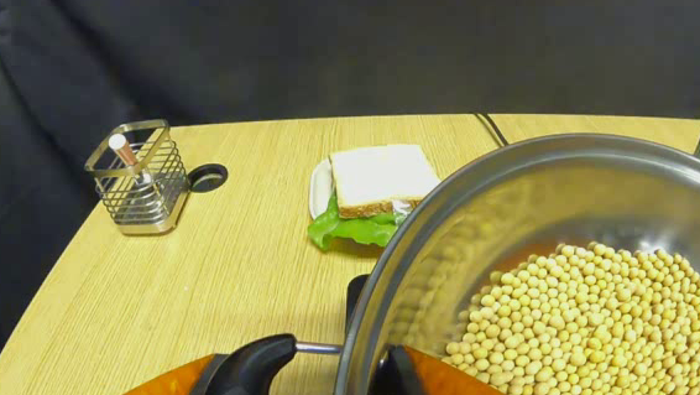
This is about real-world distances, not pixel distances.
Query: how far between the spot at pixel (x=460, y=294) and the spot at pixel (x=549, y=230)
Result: They're about 0.073 m apart.
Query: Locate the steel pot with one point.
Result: (x=584, y=224)
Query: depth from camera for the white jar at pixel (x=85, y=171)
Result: The camera can't see the white jar from here.
